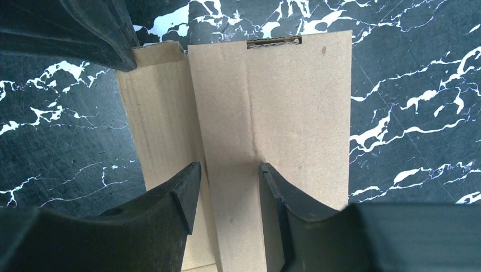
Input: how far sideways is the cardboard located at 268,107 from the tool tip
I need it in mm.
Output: right: 23 millimeters
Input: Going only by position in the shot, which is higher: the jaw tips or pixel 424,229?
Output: the jaw tips
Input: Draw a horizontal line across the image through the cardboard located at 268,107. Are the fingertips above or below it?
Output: below
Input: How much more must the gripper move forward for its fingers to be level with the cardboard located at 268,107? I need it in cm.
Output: roughly 2.0 centimeters
